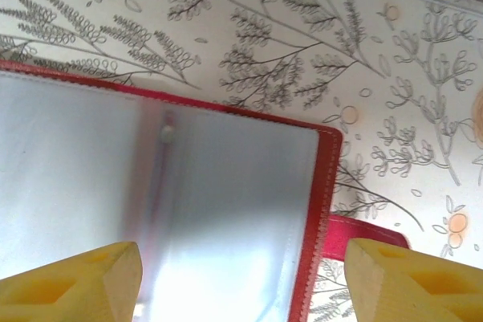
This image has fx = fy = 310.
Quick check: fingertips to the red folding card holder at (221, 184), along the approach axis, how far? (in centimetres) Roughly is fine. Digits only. 4
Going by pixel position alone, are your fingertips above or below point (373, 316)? above
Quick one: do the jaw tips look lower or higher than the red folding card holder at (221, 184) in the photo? lower
